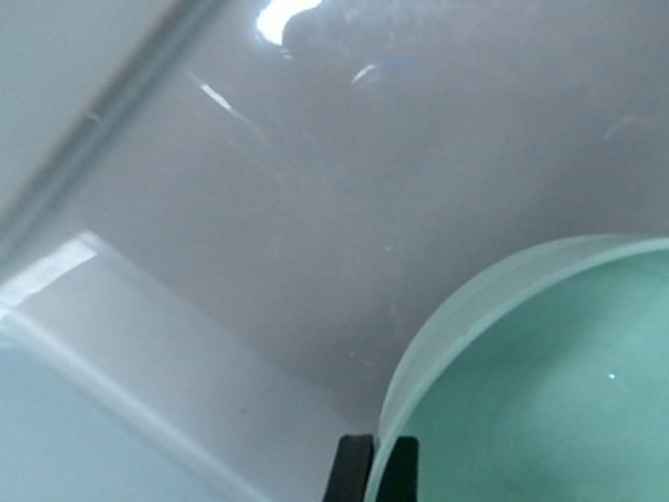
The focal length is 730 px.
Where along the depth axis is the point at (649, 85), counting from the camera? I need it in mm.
Around 193 mm
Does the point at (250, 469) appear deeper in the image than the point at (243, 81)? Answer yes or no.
Yes
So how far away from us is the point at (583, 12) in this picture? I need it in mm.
Around 189 mm
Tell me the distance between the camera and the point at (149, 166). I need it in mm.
Around 216 mm
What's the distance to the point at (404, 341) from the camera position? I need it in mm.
Around 226 mm
